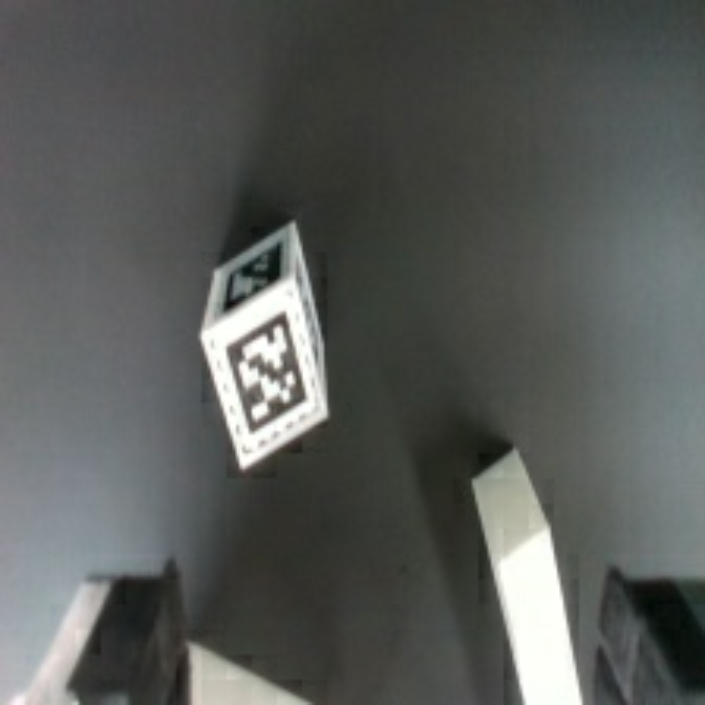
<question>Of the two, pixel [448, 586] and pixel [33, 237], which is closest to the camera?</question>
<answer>pixel [33, 237]</answer>
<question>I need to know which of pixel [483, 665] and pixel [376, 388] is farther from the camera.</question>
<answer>pixel [483, 665]</answer>
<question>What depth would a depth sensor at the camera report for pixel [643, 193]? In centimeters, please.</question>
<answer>19.2</answer>
